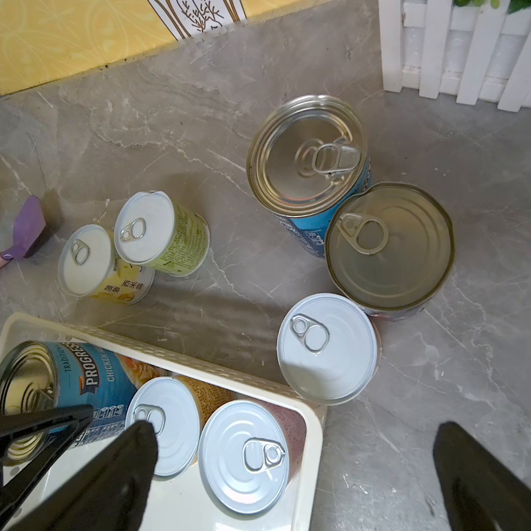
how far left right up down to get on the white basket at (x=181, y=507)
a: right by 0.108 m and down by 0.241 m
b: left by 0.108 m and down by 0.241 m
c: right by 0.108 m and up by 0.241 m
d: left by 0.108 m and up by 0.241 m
b
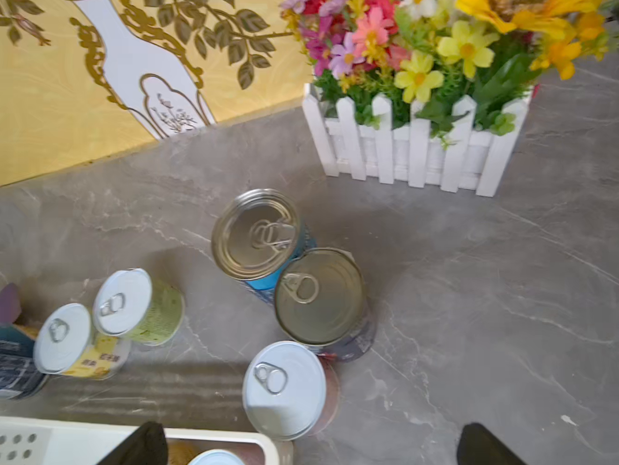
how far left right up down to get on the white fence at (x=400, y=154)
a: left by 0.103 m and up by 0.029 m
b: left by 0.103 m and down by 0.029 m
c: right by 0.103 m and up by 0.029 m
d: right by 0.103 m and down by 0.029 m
c
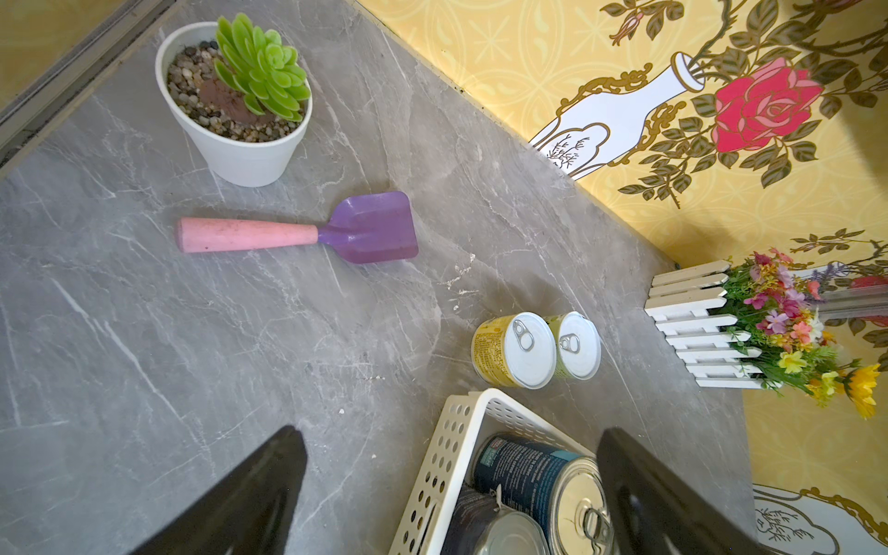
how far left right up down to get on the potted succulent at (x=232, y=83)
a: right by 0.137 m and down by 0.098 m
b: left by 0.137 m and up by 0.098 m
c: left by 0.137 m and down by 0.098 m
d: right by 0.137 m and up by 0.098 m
b
